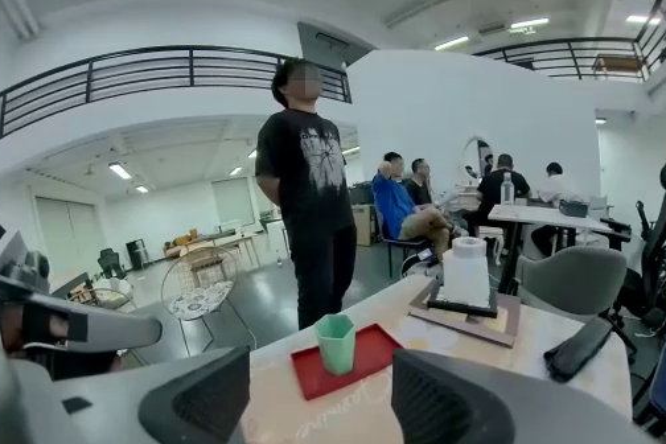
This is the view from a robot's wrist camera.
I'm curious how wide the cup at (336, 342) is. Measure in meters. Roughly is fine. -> 0.05 meters.
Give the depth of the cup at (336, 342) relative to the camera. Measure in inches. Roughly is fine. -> 11 inches.
